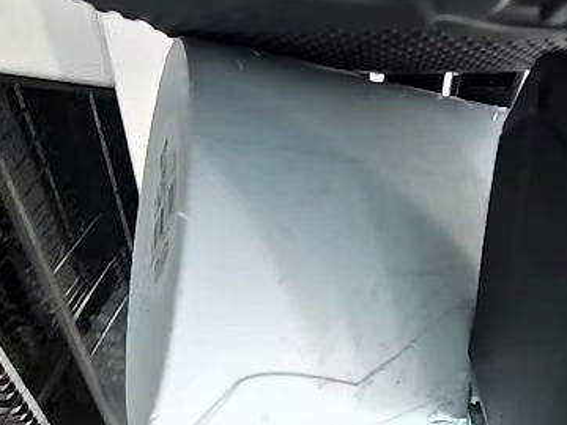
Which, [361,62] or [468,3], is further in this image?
[361,62]

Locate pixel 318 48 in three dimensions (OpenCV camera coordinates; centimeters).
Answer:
(0.6, -2.5, 7.2)

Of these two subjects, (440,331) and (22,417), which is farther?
(22,417)

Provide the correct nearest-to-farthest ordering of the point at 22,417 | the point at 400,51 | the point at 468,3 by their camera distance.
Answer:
the point at 468,3 < the point at 400,51 < the point at 22,417

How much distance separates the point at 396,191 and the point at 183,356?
0.039m

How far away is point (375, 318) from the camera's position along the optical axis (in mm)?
71

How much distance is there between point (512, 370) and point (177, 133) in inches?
2.35

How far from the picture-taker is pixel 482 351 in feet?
0.225

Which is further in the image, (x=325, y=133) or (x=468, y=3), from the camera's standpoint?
(x=325, y=133)

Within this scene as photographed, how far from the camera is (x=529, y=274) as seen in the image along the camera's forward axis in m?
0.056

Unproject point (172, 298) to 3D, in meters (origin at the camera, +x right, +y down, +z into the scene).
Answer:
(-0.014, 0.011, 0.067)

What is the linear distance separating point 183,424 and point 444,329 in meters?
0.042

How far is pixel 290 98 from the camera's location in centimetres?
7.5

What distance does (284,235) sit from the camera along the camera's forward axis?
0.225ft

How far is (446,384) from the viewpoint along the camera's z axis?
7.5 centimetres

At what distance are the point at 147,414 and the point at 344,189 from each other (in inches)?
1.71

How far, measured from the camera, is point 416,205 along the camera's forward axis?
0.241ft

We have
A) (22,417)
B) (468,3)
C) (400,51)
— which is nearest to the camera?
(468,3)

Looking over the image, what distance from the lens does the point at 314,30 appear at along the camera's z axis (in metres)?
0.065

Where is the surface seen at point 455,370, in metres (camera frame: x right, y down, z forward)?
(0.029, 0.027, 0.076)

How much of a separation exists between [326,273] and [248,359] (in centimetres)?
1.6

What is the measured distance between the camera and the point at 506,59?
6.7 cm

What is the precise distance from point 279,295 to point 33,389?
648 millimetres
